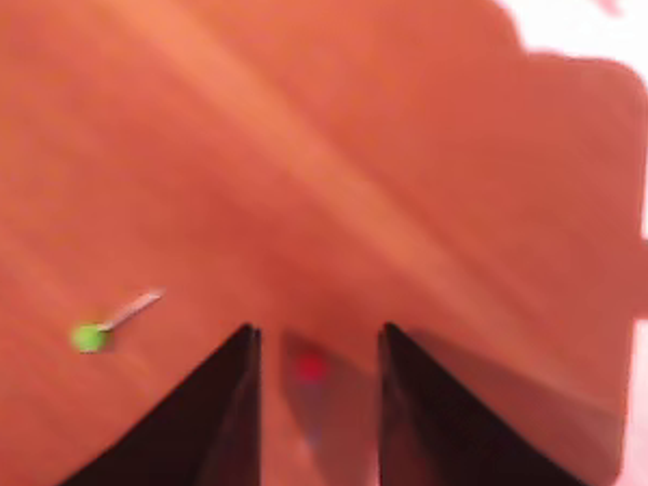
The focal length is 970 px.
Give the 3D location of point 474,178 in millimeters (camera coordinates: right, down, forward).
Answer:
(20, -9, 129)

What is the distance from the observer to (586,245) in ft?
0.43

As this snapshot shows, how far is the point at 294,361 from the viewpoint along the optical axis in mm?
140

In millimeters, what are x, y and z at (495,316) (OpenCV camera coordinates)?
(23, 10, 135)

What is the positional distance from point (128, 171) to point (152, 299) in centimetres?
1.9

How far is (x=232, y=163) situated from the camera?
0.13 meters

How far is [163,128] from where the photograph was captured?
13.0 cm

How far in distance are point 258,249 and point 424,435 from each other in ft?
0.14

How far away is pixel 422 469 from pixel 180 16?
0.208 feet

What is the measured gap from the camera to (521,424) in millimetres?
141

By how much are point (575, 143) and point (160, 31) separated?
0.183 ft

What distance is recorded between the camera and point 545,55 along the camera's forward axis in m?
0.12

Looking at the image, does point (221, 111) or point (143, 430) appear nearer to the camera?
point (143, 430)

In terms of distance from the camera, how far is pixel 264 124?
0.13m

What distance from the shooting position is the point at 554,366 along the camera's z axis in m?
0.14

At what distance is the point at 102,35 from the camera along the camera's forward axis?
0.414 ft

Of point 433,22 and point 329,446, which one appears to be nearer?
point 433,22

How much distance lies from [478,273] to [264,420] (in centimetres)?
3.8

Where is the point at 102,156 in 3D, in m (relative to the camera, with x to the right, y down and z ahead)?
(-0.030, -0.012, 0.132)

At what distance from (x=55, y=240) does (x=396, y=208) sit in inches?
1.89
